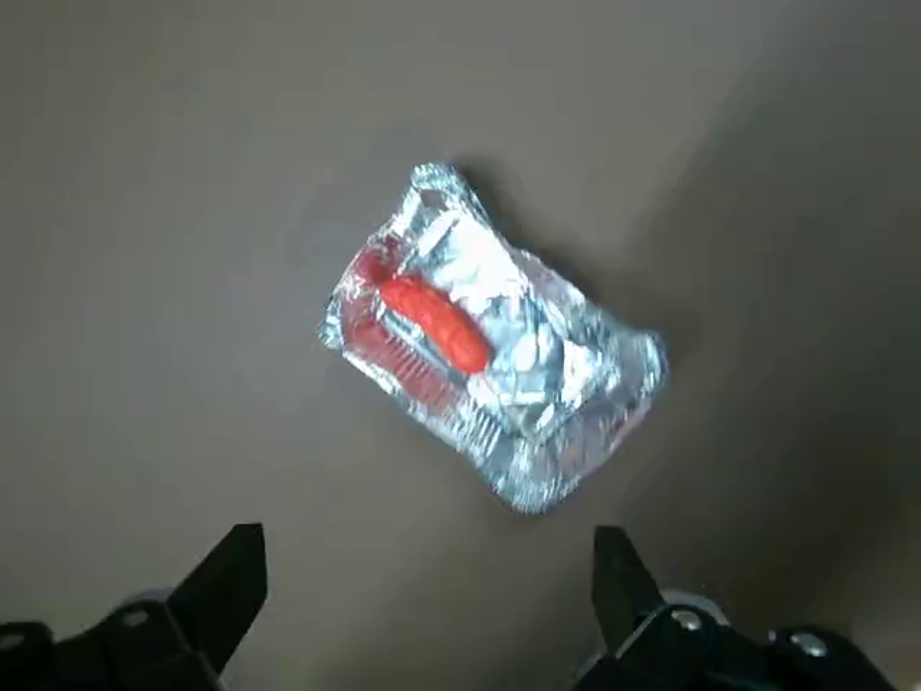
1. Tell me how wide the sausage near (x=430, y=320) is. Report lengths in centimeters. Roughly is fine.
3 cm
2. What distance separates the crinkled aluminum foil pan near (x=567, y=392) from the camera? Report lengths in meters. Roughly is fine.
0.42 m
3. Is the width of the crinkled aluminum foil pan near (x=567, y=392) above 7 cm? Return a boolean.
True
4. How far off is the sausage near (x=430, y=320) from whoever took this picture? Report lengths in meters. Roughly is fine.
0.43 m
